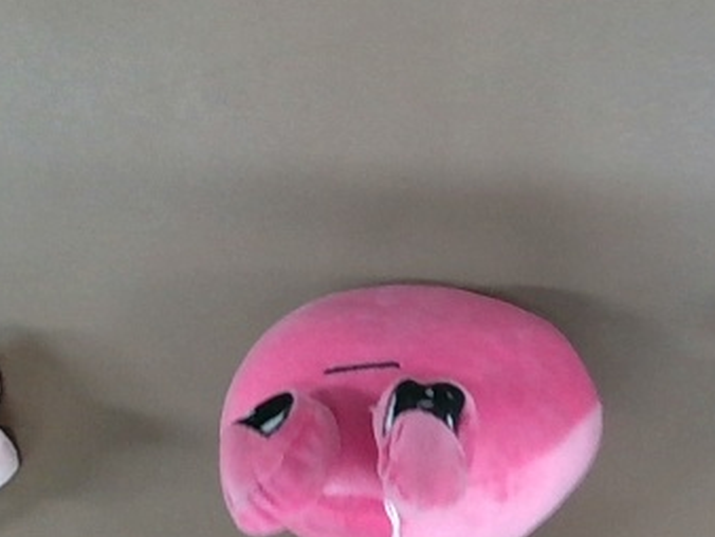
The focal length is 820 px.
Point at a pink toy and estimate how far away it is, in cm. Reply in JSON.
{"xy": [409, 428], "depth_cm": 29.7}
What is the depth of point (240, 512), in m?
0.298
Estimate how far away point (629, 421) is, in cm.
46.7
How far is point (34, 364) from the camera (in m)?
0.544
